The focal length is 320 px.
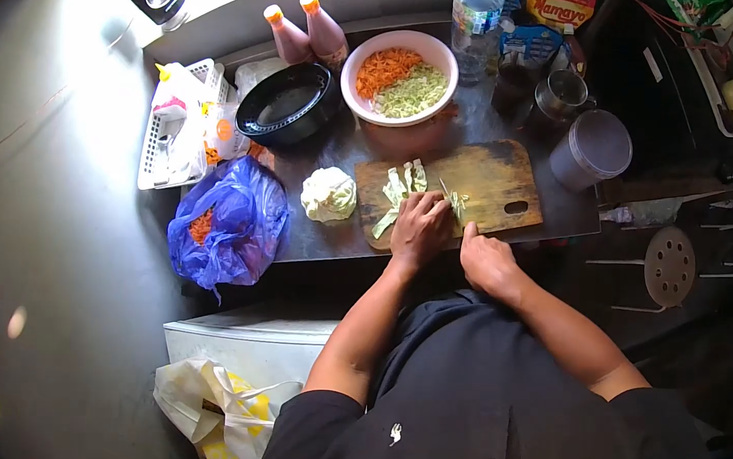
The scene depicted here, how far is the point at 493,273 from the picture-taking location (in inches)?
16.78

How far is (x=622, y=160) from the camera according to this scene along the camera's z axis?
39.8cm

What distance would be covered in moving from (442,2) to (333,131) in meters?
0.369

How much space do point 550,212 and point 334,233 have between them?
441mm

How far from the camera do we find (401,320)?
0.511 m

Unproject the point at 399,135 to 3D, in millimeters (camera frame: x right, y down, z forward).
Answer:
(64, -190, 614)

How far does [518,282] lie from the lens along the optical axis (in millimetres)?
401

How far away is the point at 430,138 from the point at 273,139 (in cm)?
34.5

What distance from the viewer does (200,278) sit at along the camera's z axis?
22.47 inches

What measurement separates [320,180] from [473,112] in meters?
0.347

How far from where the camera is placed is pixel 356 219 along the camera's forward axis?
63.0 cm

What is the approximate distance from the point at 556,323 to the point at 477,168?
339mm

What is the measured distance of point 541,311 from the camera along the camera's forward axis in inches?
14.43

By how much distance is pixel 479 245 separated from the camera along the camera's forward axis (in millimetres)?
485

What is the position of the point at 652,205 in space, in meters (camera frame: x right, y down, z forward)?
(0.991, -0.076, 0.762)

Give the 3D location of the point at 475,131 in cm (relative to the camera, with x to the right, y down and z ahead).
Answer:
(21.7, -19.9, 59.0)

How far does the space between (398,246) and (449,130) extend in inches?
10.10

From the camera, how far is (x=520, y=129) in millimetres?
580
